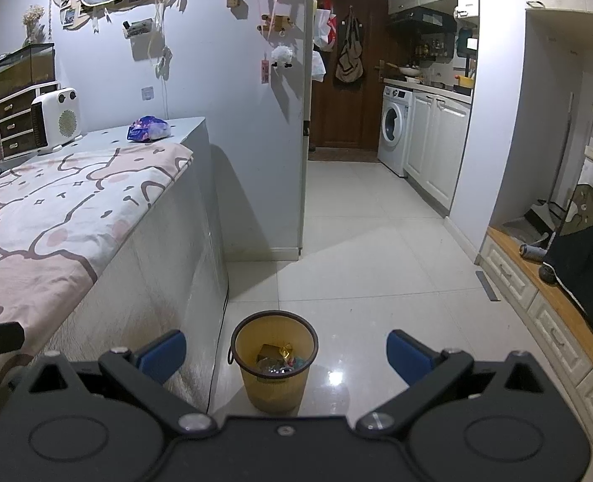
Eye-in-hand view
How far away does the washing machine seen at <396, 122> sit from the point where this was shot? 2.685 meters.
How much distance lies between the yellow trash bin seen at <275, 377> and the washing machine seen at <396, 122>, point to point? 2.631 meters.
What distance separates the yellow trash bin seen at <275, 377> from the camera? 0.750 meters.
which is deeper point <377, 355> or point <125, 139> Point <377, 355>.
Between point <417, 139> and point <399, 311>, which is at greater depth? Point <417, 139>.
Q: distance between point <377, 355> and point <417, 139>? 1.945 meters.
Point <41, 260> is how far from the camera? 0.304 meters.
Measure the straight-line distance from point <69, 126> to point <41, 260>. 0.971 meters.
